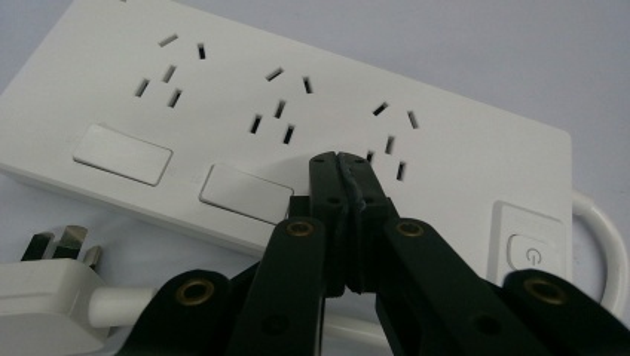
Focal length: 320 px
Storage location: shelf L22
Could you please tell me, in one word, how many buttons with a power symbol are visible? One
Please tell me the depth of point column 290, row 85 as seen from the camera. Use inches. 5.0 in.
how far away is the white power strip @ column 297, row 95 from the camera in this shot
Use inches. 5.0 in.
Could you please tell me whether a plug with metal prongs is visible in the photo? Yes, a plug with metal prongs is visible at the lower left.
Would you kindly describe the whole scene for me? A white electrical item with groups of slots lies on a pale surface, with a white cable and plug beside it. The dark jaws of a gripper reach in from the bottom of the picture and partly cover it.
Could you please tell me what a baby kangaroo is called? A joey
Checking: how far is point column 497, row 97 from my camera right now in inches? 6.6 in.
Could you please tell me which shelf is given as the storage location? The storage location is shelf L22.
